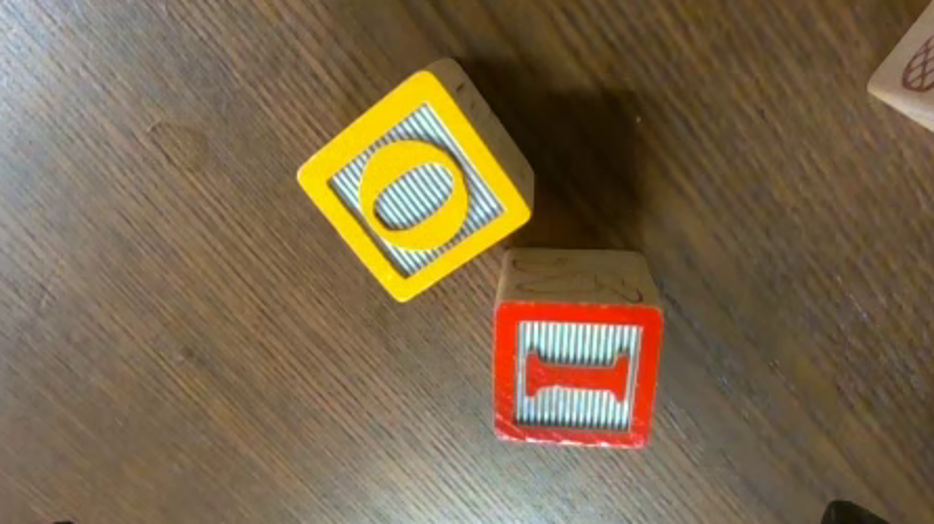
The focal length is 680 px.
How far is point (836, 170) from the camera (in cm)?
13.3
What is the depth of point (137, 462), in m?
0.193
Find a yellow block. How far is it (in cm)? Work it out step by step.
Location: (440, 135)
Edge pixels: (369, 111), (477, 255)
Size in the image = sqrt((477 - 369)^2 + (255 - 111)^2) = 180 px
Physical size ≈ 3.0 cm
Depth = focal length * physical size / size in the image = 680 * 3.0 / 180 = 11.3 cm
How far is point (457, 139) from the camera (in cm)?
11.2
